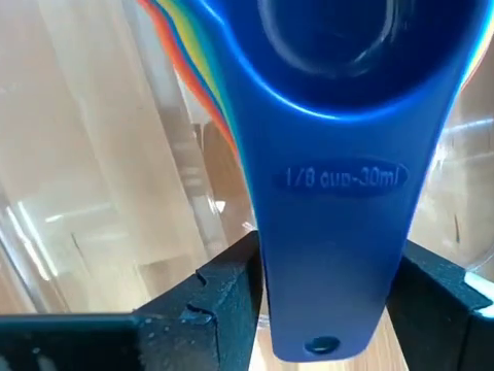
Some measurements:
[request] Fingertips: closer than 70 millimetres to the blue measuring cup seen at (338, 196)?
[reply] Yes
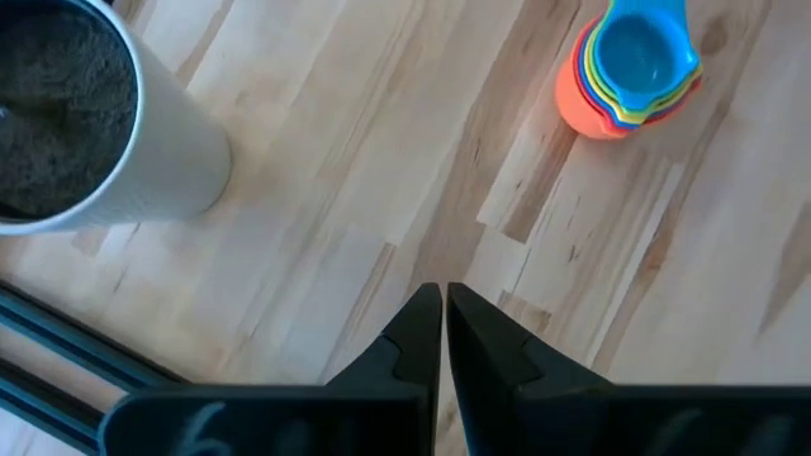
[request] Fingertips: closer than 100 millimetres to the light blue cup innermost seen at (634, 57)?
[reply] No
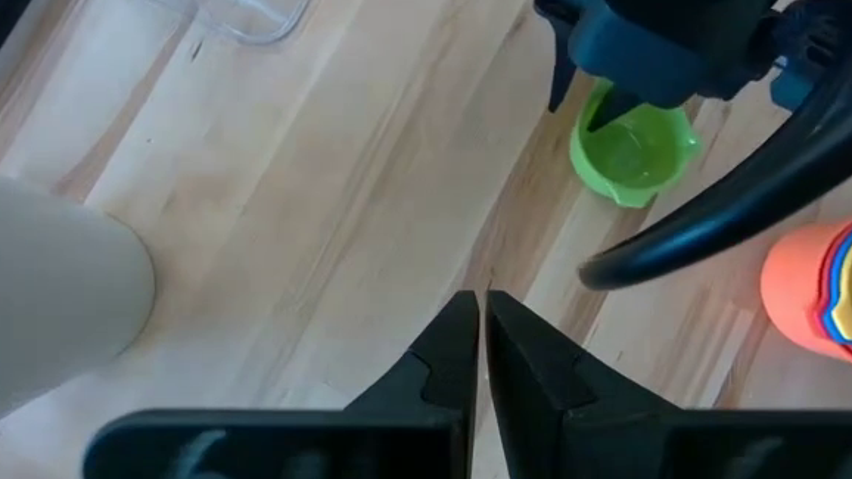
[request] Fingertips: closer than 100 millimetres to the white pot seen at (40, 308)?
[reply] No
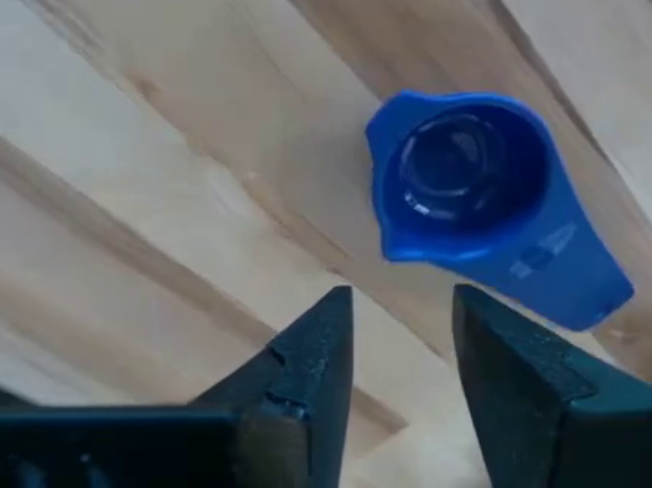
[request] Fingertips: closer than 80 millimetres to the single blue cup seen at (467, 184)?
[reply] Yes
